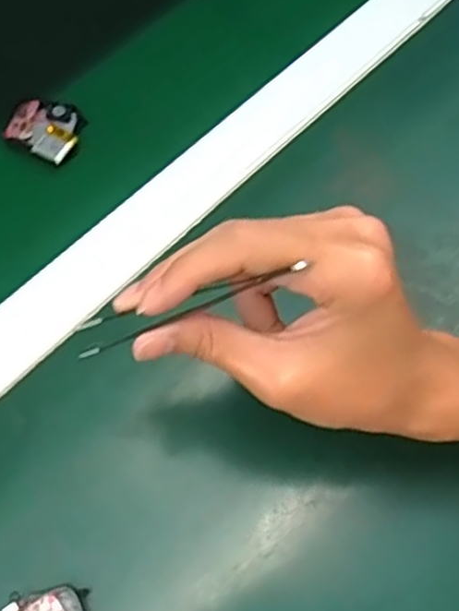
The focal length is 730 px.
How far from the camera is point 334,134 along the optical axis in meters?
0.459

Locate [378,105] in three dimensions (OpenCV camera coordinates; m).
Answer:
(0.098, -0.132, 0.474)

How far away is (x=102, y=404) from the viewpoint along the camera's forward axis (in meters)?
0.380

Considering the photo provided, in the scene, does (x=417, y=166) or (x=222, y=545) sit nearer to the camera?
(x=222, y=545)

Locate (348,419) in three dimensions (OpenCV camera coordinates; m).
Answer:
(0.050, 0.047, 0.305)

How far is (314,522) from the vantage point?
36.0 centimetres

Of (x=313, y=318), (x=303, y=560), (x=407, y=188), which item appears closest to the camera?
(x=313, y=318)

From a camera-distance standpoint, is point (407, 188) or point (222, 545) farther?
point (407, 188)

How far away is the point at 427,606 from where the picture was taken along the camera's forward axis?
348 mm

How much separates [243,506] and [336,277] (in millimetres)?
151

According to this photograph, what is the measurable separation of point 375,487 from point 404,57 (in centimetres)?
29.1

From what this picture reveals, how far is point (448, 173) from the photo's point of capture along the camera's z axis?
0.462m

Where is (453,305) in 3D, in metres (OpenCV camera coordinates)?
(0.128, 0.000, 0.411)

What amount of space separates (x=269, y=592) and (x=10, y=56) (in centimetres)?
96.1

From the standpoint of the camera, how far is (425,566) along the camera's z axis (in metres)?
0.356

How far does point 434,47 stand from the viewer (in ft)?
1.636

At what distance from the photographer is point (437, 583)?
354 mm

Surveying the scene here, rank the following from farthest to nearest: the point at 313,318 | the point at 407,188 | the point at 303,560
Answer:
the point at 407,188
the point at 303,560
the point at 313,318

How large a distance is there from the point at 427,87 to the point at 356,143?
0.075 meters

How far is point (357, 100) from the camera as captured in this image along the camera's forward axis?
0.472m

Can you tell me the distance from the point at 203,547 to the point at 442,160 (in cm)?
28.1

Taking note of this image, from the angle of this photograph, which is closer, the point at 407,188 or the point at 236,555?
the point at 236,555

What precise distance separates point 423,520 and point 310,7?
0.363 m
